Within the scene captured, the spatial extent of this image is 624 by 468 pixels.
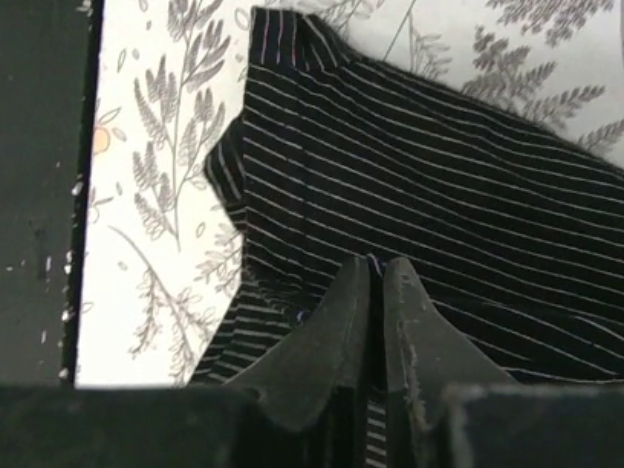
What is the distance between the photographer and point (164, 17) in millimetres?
265

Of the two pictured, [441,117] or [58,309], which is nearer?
[441,117]

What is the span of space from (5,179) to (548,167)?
212 millimetres

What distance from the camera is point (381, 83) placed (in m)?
0.252

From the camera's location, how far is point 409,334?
0.318ft

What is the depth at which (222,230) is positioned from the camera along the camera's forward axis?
0.263m

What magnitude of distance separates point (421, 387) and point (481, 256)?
17.9 centimetres

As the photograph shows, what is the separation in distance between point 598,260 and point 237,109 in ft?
0.491

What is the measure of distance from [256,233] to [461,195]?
0.262 ft

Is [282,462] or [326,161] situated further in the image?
[326,161]

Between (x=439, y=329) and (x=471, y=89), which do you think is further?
(x=471, y=89)

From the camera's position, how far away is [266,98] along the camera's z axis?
25.7 centimetres

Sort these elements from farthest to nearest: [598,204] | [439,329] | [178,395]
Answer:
[598,204] > [439,329] > [178,395]

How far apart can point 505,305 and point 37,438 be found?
0.229 m

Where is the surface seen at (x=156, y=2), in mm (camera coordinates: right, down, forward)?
(-62, -92, 265)

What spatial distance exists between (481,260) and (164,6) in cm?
16.0

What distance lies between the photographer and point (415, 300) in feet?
0.369

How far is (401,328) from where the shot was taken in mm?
100

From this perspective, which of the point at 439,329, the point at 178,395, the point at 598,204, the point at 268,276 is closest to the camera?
the point at 178,395

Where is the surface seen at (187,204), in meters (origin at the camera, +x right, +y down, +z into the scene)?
(-0.048, -0.012, 0.265)

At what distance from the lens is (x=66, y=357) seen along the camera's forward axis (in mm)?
272

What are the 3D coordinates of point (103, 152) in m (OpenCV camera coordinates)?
(-0.082, -0.033, 0.269)

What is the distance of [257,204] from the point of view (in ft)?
0.847
